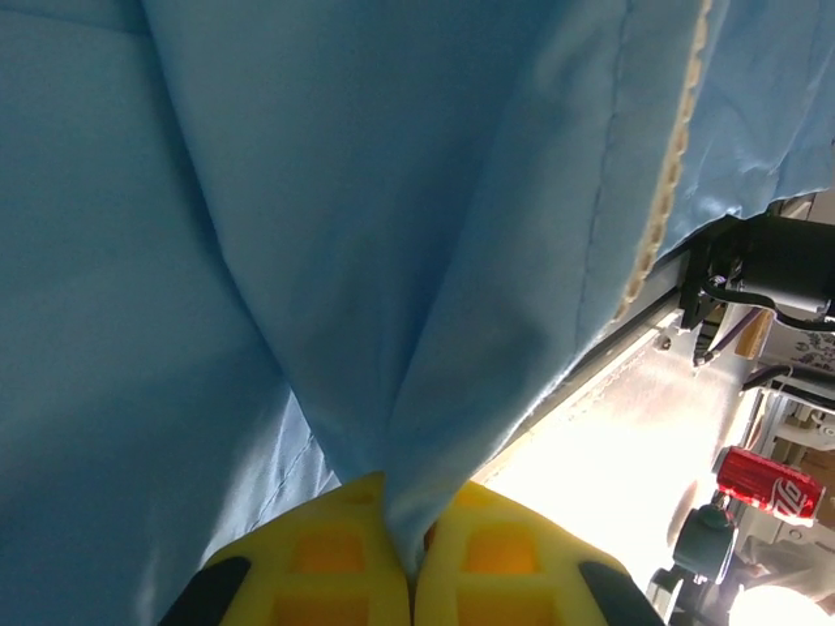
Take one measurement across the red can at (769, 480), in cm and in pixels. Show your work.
True size ≈ 6.6 cm
Edge pixels: (757, 508), (777, 463)
Size in the image = sqrt((777 - 757)^2 + (508 - 463)^2) = 49 px
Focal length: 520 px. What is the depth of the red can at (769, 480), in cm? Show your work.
Depth = focal length * true size / size in the image = 520 * 6.6 / 49 = 70.0 cm
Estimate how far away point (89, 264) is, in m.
0.082
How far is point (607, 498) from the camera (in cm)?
36.8
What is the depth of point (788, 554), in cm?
113.3
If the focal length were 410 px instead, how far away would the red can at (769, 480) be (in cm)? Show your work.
Depth = focal length * true size / size in the image = 410 * 6.6 / 49 = 55.2 cm
